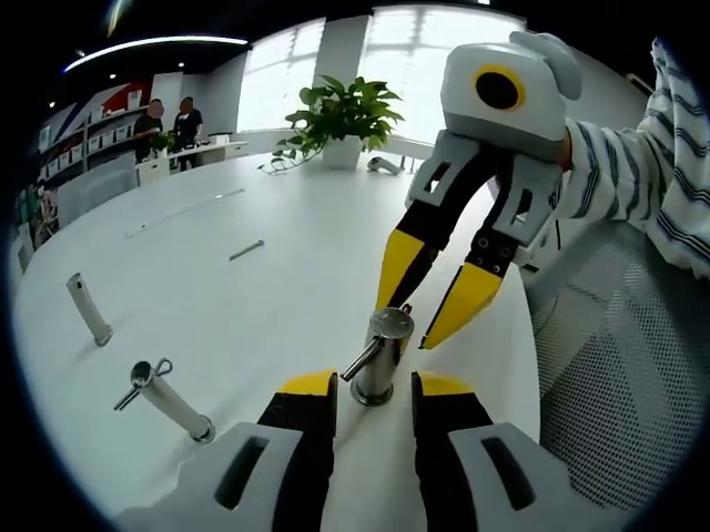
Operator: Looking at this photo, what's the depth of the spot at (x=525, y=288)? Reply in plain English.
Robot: About 0.274 m from the camera.
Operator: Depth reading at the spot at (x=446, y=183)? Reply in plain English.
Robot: Its depth is about 0.123 m.
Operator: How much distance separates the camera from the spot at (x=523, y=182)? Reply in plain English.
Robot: 0.104 m from the camera.
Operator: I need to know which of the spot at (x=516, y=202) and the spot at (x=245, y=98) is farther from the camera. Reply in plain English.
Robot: It's the spot at (x=245, y=98).
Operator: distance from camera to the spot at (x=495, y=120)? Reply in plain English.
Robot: I'd estimate 0.096 m.
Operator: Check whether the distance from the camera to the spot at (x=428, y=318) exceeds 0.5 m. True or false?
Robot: False
